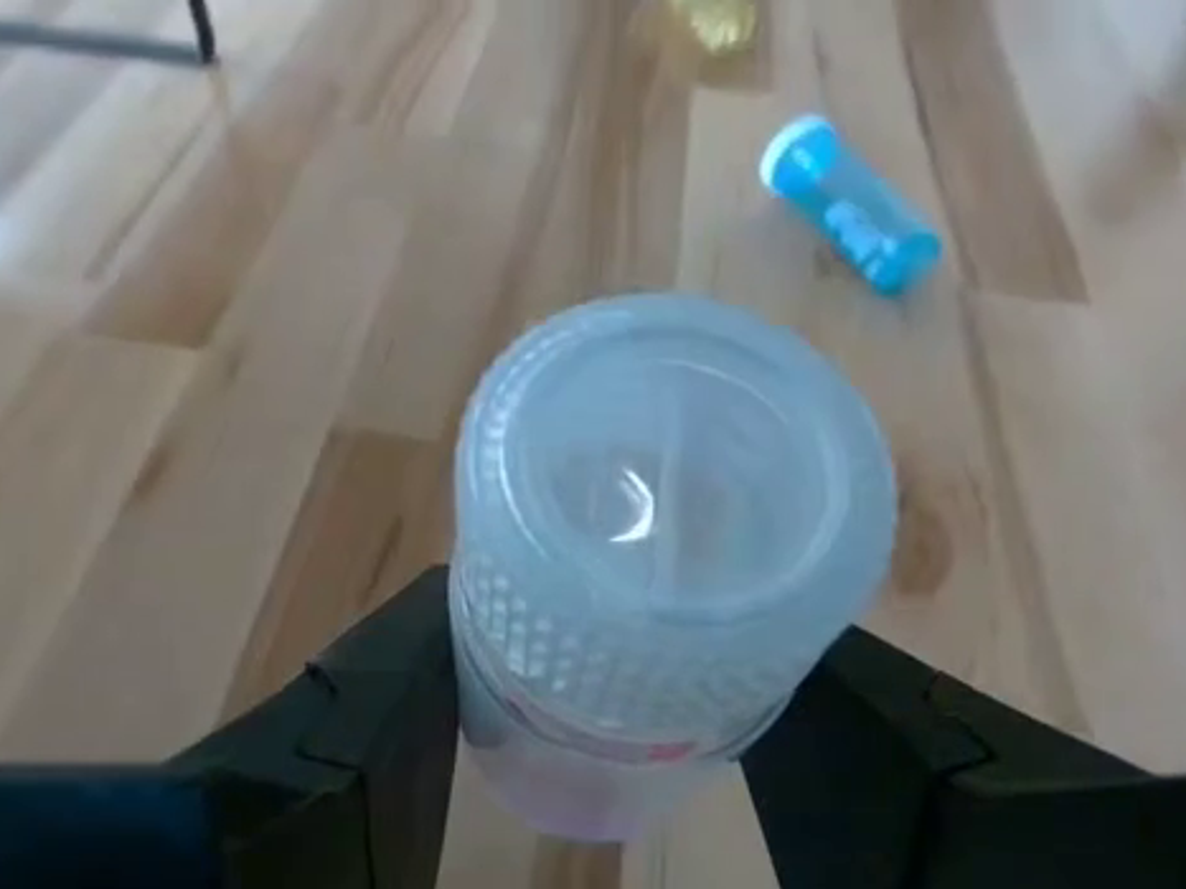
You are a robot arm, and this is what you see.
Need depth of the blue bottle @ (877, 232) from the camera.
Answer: about 258mm
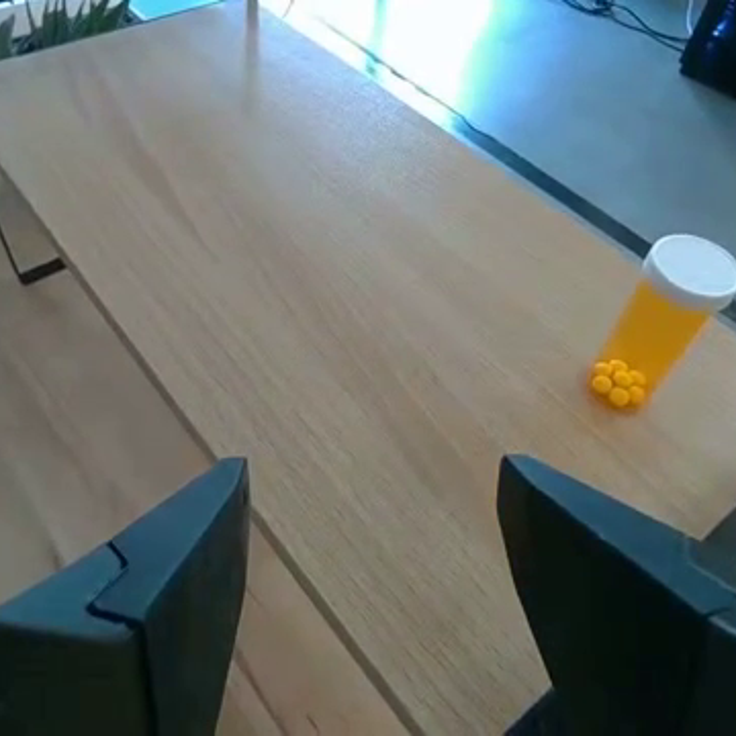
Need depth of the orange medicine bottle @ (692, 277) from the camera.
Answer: about 190mm
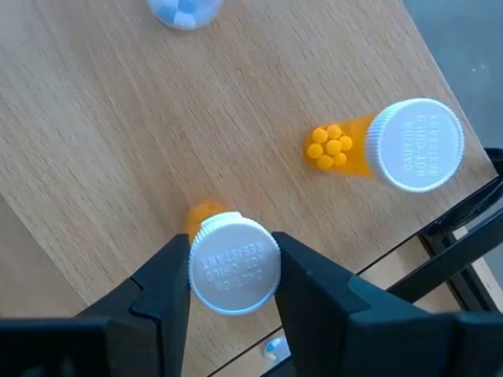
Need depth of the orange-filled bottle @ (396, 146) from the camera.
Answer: about 94mm
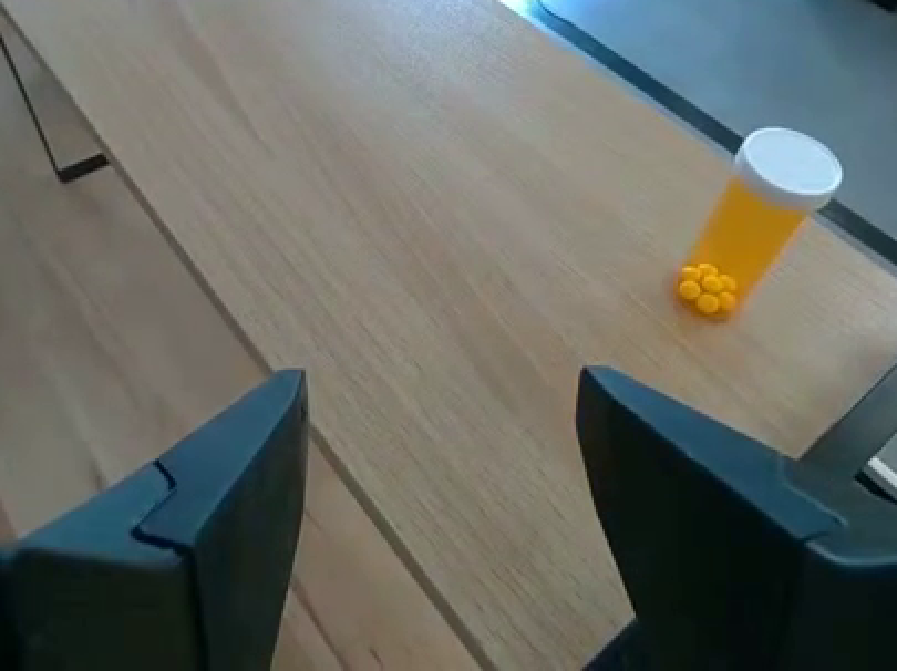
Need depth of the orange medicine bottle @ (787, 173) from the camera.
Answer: about 190mm
